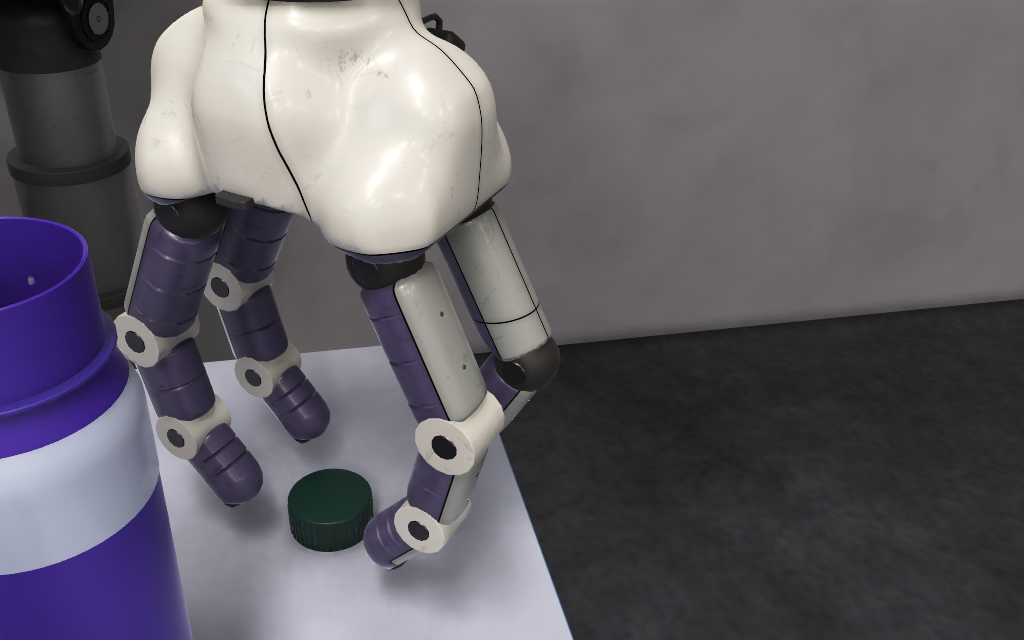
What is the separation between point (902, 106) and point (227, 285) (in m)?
1.80

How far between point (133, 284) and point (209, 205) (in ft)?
0.21

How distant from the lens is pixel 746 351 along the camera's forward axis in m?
2.09

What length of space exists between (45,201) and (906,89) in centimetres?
162.2

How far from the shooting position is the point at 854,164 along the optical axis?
201.8cm

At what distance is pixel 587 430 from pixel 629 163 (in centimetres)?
52.8

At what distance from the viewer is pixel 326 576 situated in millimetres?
487

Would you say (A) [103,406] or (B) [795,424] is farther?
(B) [795,424]

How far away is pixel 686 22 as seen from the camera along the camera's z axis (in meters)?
1.77

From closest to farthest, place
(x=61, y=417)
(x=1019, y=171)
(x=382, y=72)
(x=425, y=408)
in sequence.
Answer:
(x=61, y=417) → (x=382, y=72) → (x=425, y=408) → (x=1019, y=171)

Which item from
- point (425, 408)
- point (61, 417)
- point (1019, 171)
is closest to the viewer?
point (61, 417)

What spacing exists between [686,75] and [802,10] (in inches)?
9.69

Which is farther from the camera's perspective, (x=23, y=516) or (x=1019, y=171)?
(x=1019, y=171)

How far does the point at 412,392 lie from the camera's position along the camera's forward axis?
383mm

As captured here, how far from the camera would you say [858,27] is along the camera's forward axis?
6.087 ft

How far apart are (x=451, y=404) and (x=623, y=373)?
5.376 feet

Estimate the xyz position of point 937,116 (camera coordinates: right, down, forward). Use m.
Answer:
(0.884, -0.423, 2.004)

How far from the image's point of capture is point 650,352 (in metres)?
2.07

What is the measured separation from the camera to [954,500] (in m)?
1.70

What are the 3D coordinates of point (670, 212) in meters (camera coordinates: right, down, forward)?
(0.324, -0.220, 1.973)

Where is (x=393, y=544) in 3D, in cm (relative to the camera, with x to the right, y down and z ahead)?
(-5.4, 10.2, 43.8)

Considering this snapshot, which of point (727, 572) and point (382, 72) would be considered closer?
point (382, 72)

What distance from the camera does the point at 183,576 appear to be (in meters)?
0.48
